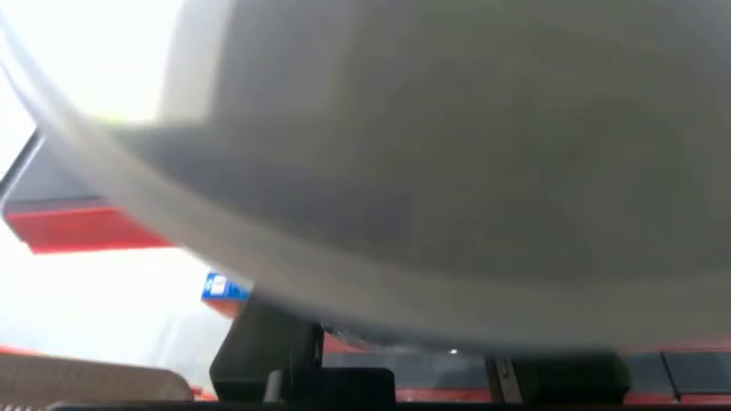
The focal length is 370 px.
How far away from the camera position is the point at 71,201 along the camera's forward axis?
29.1 cm

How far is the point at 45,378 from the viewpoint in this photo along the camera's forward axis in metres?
0.27

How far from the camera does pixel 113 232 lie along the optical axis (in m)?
0.30

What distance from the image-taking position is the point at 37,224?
0.975ft

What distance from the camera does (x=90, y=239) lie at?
0.31m

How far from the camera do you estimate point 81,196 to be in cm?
28.9

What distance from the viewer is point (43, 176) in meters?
0.30
